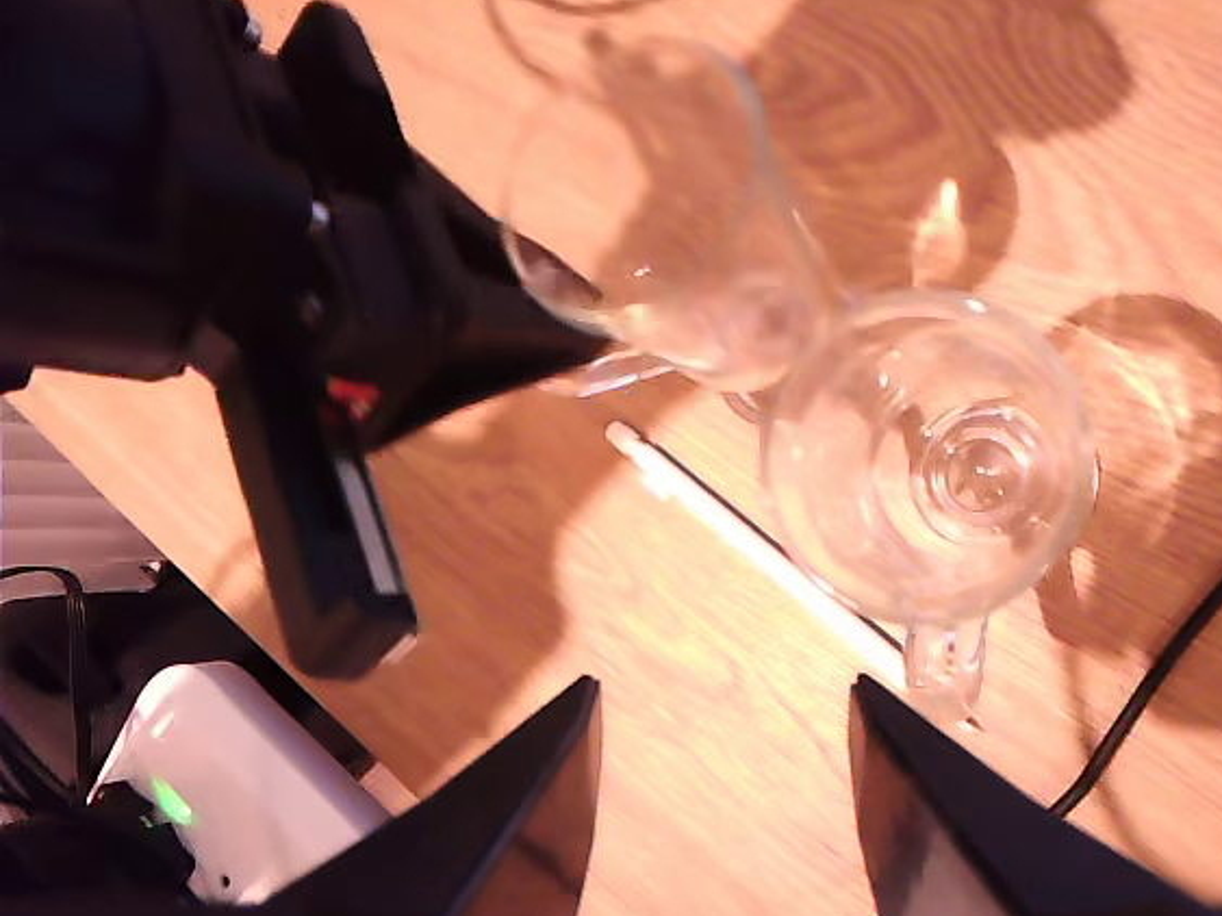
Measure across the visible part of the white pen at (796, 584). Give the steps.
Real size ≈ 12.4 cm
Edges: (606, 428), (903, 672)
Apparent size = √((903 - 606)² + (672 - 428)²) = 384 px
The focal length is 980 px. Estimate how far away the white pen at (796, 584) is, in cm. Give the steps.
Depth = focal length · real size / apparent size = 980 · 12.4 / 384 = 31.6 cm
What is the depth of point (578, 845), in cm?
11.5
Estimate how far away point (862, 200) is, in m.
0.30
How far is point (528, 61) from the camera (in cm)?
35.1
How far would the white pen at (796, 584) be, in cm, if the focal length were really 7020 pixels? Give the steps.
Depth = focal length · real size / apparent size = 7020 · 12.4 / 384 = 226.7 cm
